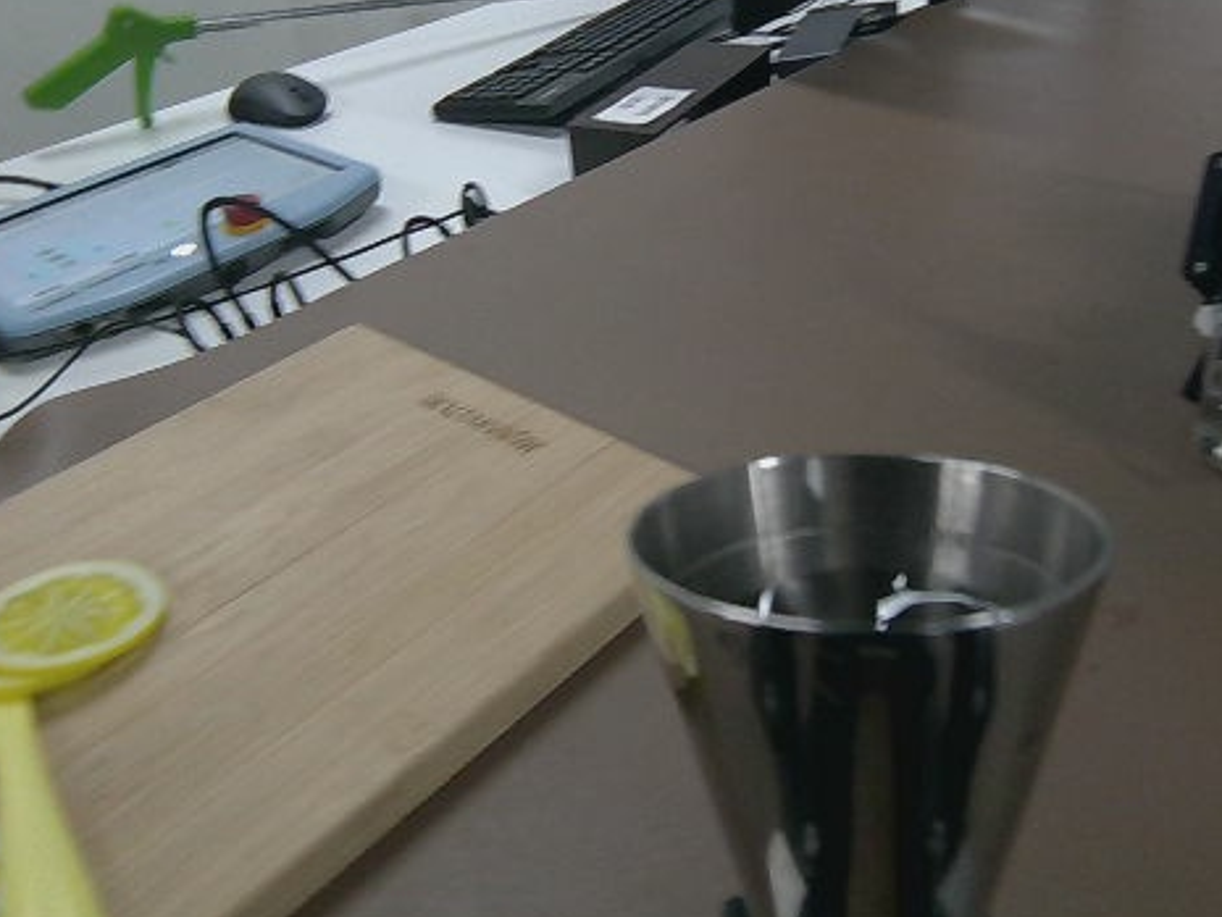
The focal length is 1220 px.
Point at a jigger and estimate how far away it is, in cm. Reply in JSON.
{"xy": [844, 708], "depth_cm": 14.8}
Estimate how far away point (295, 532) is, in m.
0.445
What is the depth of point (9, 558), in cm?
43.9
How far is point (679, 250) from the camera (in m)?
0.674
